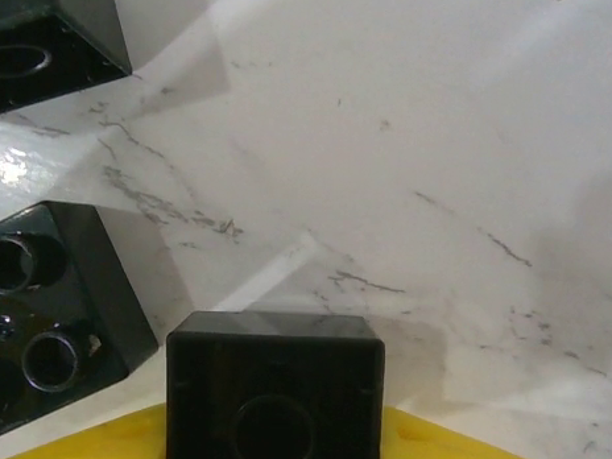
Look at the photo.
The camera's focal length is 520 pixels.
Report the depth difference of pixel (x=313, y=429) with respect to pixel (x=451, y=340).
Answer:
-26 mm.
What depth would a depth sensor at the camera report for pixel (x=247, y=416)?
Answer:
74 mm.
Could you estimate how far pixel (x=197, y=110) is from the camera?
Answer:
98 mm.
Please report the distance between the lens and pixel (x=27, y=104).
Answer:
97 mm.
